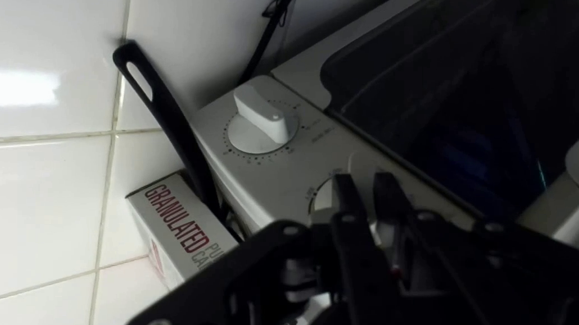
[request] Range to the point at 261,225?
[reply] 20.6 cm.
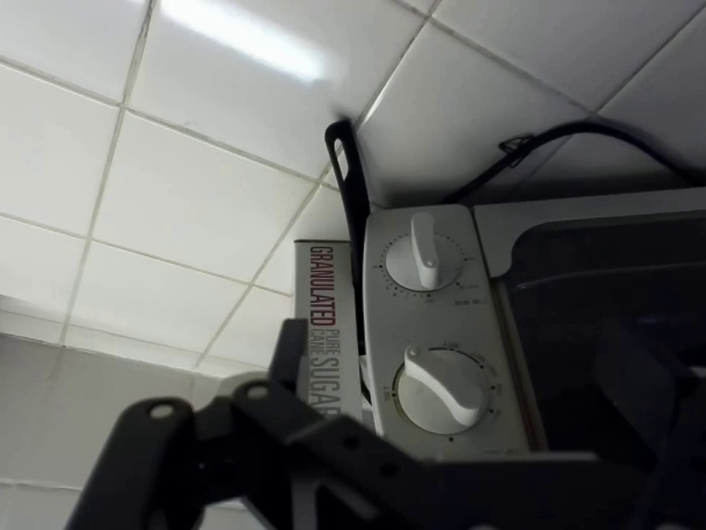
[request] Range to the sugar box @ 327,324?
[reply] 32.0 cm.
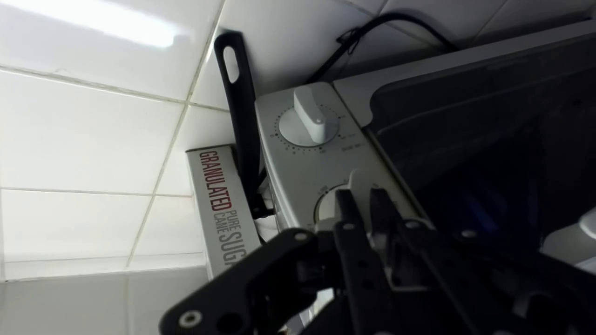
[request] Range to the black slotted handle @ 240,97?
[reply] 25.7 cm.
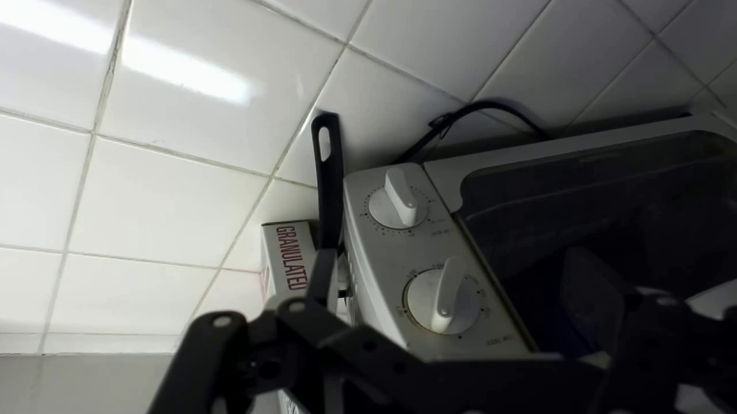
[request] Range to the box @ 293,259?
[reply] 33.1 cm.
